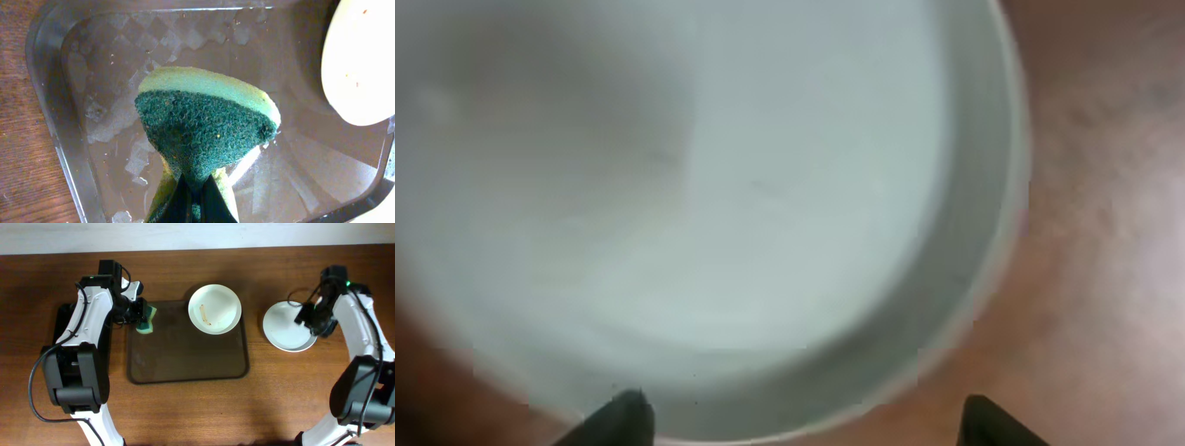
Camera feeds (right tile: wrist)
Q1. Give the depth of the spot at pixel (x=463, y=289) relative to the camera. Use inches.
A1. Approximately 7.6 inches.

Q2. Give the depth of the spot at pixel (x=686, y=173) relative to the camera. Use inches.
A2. Approximately 7.1 inches.

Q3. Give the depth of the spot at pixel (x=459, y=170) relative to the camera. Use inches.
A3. Approximately 7.2 inches.

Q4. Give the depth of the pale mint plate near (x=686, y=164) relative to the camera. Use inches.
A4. Approximately 7.0 inches.

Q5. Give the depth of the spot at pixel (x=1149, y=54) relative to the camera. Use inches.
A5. Approximately 6.2 inches.

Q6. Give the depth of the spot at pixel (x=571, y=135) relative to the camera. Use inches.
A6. Approximately 7.0 inches.

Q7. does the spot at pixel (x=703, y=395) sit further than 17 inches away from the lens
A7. No.

